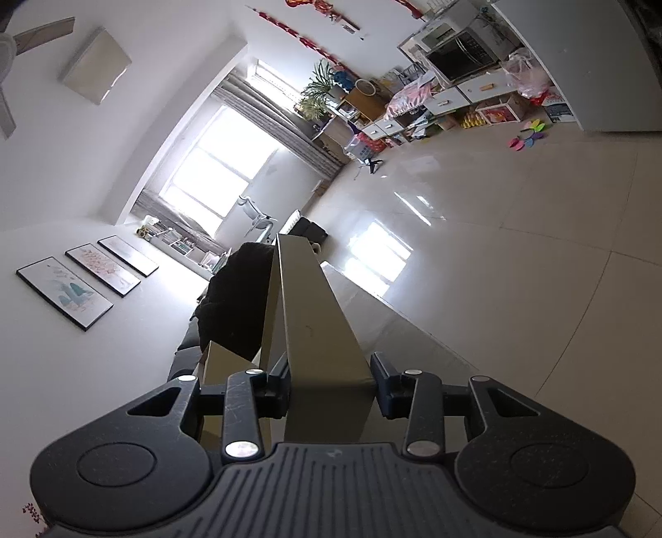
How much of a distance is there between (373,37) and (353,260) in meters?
2.004

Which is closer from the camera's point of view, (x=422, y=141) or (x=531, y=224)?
(x=531, y=224)

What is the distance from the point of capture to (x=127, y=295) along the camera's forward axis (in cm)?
219.1

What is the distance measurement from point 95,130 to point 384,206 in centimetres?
289.4

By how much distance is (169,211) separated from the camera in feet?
14.175

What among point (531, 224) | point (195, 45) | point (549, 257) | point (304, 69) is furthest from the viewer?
point (304, 69)

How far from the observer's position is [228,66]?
3.229m

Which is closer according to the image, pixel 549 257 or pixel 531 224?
pixel 549 257

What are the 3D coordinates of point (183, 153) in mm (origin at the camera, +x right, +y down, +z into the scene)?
(-2409, -2125, 4217)

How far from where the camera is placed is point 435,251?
5.515 feet

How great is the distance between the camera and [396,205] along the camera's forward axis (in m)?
2.451

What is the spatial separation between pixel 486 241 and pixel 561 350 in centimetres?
72.2

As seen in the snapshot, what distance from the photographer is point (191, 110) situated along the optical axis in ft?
10.994

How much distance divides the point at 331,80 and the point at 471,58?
80.64 inches

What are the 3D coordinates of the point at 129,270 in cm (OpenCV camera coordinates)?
(-199.3, -15.9, 255.6)

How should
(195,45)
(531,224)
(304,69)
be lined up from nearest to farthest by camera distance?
(531,224) → (195,45) → (304,69)

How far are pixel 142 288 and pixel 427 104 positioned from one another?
2.962 metres

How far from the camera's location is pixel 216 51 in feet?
9.934

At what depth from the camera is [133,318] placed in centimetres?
202.0

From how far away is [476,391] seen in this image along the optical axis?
8.1cm

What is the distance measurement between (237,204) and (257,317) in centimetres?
405.6

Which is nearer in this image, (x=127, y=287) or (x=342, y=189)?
(x=127, y=287)

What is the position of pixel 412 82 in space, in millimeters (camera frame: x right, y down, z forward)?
(681, -1746, 2179)
